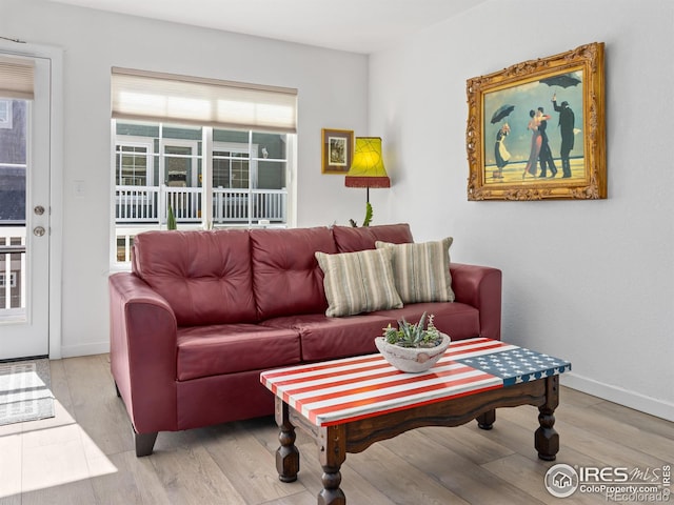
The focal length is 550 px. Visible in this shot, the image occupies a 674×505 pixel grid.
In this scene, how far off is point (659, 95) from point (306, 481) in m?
2.50

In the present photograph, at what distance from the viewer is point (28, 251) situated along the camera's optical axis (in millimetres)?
3805

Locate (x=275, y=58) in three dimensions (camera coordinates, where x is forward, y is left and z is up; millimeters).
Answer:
(4633, 519, 1635)

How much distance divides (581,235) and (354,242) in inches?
53.2

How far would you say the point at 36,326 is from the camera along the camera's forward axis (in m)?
3.85

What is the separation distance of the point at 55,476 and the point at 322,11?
11.0 feet

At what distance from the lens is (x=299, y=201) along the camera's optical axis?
4.83 metres

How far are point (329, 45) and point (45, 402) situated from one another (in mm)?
3530

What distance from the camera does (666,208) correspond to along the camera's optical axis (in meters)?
2.76

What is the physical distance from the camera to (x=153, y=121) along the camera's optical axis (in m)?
4.20

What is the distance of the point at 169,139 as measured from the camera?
4.35 metres

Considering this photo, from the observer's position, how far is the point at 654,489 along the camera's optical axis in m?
2.06

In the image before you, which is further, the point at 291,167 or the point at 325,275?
the point at 291,167

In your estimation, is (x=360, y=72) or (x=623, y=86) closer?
(x=623, y=86)

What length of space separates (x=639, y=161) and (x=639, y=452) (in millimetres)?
1456

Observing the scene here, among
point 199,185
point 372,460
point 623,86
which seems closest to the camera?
point 372,460

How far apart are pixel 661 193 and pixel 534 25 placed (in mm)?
1372

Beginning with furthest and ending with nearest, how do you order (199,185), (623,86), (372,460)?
(199,185)
(623,86)
(372,460)

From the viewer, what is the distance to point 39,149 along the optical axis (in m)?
3.80

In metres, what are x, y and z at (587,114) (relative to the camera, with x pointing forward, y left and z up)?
(3.06, -1.39, 0.77)

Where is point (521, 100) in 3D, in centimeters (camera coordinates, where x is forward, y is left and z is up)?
(350, -118, 97)

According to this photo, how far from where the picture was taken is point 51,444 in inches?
96.7

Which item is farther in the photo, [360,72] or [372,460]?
[360,72]
